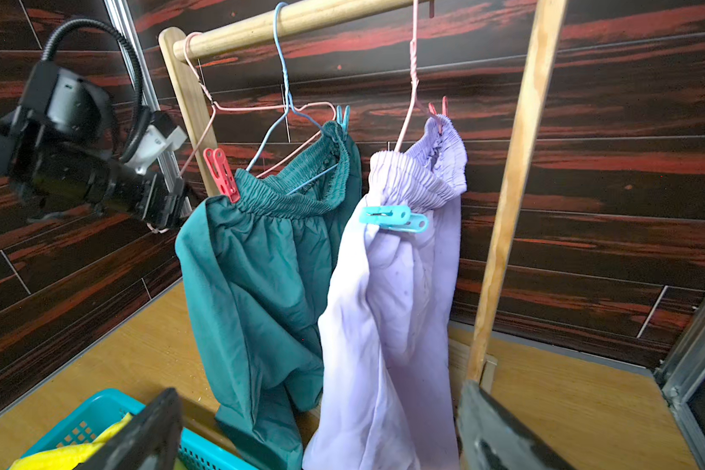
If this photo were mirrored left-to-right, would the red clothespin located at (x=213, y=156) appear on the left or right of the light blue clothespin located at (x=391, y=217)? right
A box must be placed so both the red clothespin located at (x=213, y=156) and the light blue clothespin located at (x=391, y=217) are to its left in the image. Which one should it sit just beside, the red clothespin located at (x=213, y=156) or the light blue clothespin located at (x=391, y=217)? the light blue clothespin
